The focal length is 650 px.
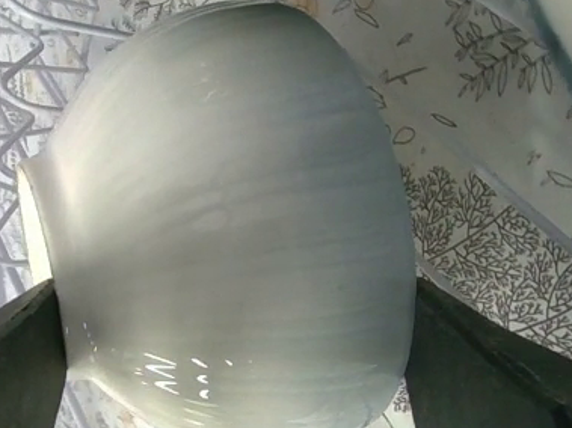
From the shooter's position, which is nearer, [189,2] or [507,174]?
[507,174]

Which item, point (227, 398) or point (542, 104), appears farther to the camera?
point (542, 104)

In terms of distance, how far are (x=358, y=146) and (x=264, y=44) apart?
0.03 metres

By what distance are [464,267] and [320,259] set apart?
3.17 inches

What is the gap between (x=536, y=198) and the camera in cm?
16.9

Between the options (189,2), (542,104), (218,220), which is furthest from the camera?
(189,2)

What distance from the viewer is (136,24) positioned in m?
0.31

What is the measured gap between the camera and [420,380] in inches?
5.21

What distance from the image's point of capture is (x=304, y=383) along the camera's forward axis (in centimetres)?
12.7

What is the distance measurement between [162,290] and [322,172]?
38mm

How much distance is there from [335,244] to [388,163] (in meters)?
0.02

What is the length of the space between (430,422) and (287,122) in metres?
0.06

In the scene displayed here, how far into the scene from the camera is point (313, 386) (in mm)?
127

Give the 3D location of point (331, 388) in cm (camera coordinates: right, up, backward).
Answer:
(0.9, -3.4, -12.9)

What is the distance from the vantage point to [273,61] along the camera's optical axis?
13.2 cm

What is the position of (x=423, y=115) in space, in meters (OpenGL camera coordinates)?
(0.039, 0.028, -0.191)

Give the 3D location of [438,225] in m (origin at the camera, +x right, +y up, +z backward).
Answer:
(0.044, -0.003, -0.194)

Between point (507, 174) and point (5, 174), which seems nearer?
point (507, 174)

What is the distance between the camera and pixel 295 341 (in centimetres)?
12.4

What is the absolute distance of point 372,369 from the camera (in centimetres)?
13.1

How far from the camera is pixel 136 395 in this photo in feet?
0.43

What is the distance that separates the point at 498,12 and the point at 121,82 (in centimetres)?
9.6

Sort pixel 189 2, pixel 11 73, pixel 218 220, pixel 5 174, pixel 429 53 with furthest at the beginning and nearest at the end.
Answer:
pixel 5 174
pixel 11 73
pixel 189 2
pixel 429 53
pixel 218 220
